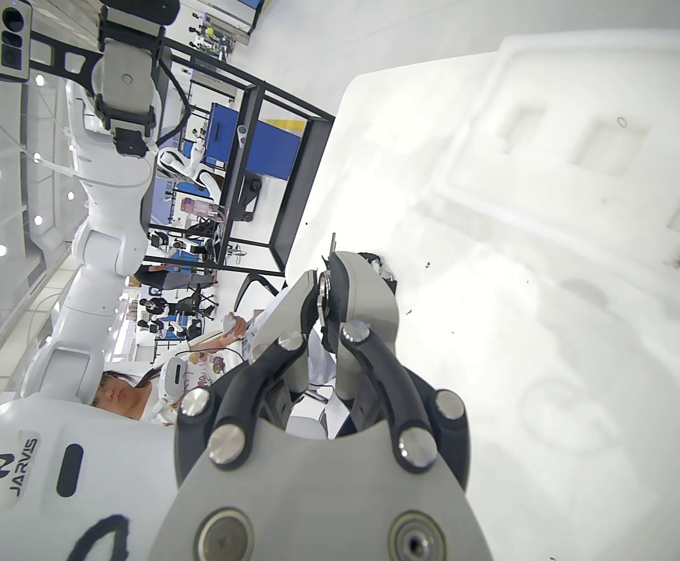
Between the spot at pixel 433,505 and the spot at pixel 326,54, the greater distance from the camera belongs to the spot at pixel 326,54.
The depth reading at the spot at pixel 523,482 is 249 millimetres.
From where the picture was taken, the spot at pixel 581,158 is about 222 millimetres away.
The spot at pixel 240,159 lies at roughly 1038 millimetres from the camera.
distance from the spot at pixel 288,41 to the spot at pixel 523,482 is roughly 4353 millimetres
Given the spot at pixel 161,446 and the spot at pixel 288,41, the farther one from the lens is the spot at pixel 288,41.
